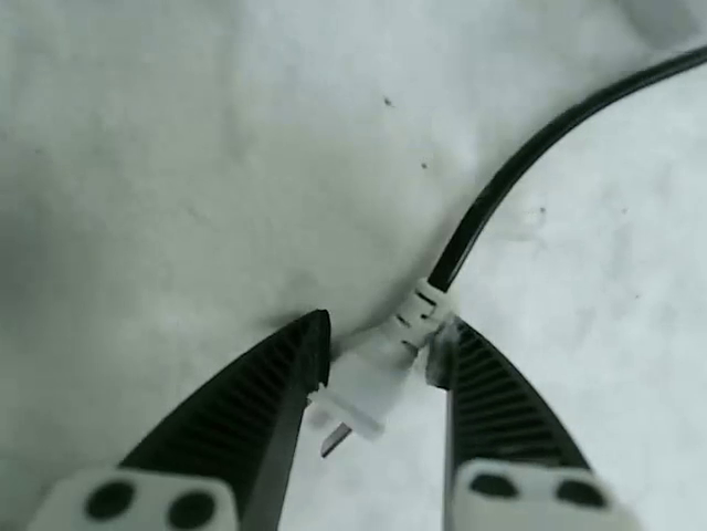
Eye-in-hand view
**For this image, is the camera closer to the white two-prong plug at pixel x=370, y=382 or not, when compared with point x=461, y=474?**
no

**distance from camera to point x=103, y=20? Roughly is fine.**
It's about 10 centimetres away.

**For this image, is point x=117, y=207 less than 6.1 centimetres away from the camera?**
no

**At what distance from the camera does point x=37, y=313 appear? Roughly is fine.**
About 12 centimetres from the camera.

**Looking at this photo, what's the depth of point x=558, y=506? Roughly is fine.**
Its depth is about 7 centimetres.

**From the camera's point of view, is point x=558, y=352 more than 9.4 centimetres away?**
yes

